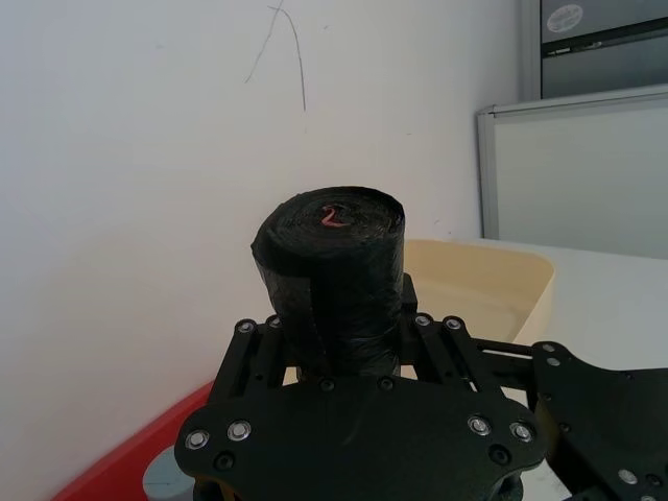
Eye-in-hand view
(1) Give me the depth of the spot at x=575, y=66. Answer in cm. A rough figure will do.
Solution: About 78 centimeters.
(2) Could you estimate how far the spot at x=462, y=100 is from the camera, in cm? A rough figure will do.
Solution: About 70 centimeters.
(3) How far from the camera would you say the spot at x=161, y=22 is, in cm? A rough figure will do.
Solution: About 32 centimeters.
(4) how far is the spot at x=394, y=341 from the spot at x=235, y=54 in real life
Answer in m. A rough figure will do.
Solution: About 0.32 meters.
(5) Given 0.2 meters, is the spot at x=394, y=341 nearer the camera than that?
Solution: Yes.
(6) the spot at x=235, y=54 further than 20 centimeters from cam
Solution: Yes.
